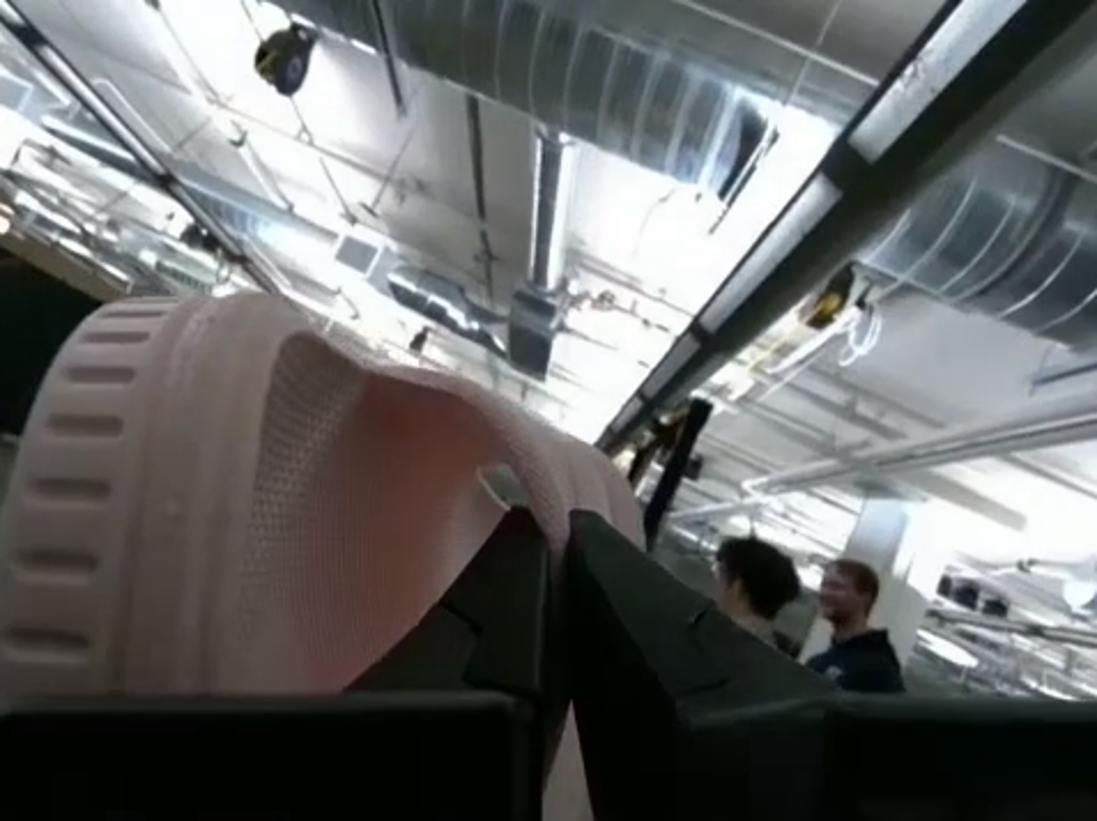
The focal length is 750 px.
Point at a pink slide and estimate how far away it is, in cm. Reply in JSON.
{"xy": [325, 472], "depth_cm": 12.0}
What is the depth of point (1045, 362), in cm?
307.8
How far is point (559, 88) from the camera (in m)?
2.283
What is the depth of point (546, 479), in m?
0.103
